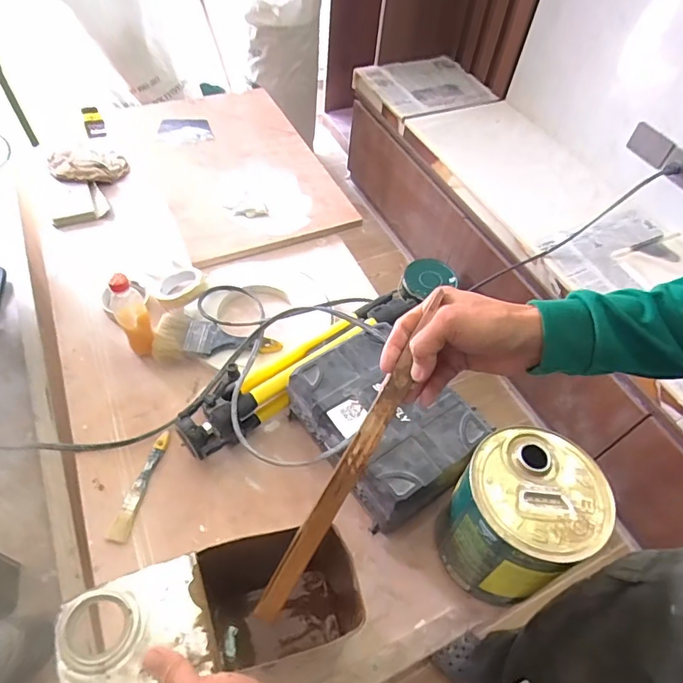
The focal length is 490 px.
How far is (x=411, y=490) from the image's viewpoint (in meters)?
0.639

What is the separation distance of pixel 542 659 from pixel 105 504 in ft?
2.323

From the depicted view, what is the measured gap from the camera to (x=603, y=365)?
0.382 meters

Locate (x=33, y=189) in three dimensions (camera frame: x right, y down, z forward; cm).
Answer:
(-69.3, -34.2, 109.4)

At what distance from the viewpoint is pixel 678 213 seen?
4.259 feet

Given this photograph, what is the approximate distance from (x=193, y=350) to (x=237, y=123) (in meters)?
0.726

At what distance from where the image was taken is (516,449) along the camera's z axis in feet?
1.968

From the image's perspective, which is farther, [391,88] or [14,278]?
[391,88]

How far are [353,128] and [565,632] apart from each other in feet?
6.048

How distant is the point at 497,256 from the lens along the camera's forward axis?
4.424 feet

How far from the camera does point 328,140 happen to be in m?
2.300

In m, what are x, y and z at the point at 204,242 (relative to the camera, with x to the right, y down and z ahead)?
(-0.298, -0.216, 1.061)

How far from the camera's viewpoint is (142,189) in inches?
43.90

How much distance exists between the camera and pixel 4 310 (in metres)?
1.125

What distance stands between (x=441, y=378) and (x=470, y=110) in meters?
1.497

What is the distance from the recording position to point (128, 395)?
83.4cm

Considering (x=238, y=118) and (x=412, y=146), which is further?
(x=412, y=146)

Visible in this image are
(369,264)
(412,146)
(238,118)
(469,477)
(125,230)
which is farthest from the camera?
(369,264)

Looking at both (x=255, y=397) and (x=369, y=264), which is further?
(x=369, y=264)

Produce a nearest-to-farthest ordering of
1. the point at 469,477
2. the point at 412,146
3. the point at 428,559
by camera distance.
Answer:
the point at 469,477 → the point at 428,559 → the point at 412,146

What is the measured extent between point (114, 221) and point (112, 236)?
0.041 m

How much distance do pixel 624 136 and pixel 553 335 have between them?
1.391 metres

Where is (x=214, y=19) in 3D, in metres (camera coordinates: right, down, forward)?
(-0.478, -1.214, 1.835)
